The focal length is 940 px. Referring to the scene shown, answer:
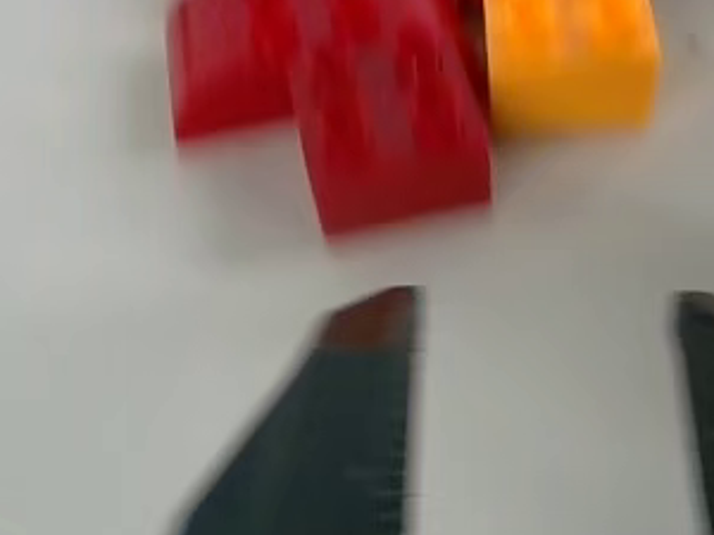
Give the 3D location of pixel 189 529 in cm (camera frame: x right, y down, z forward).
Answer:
(-1.2, 1.8, 6.8)

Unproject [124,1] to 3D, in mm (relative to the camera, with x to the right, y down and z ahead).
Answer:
(-53, -62, 227)

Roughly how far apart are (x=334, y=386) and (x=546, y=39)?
11.5 cm

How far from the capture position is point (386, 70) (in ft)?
0.58

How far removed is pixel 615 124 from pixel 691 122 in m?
0.01

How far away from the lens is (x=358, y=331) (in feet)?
0.28

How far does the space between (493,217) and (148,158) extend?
0.07 meters

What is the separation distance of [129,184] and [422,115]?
0.202ft

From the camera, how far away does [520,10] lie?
0.18 metres

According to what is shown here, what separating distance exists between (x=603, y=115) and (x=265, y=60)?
2.59 inches

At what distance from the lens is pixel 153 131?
0.20m

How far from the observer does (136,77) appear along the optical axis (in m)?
0.21

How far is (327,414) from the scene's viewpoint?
0.07m

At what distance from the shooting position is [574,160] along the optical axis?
0.18 m

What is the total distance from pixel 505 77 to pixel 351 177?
0.115 feet

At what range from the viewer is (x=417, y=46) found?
0.584 ft

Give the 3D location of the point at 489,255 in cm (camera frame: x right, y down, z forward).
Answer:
(2.4, -0.2, 16.7)

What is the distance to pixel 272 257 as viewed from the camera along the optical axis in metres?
0.17
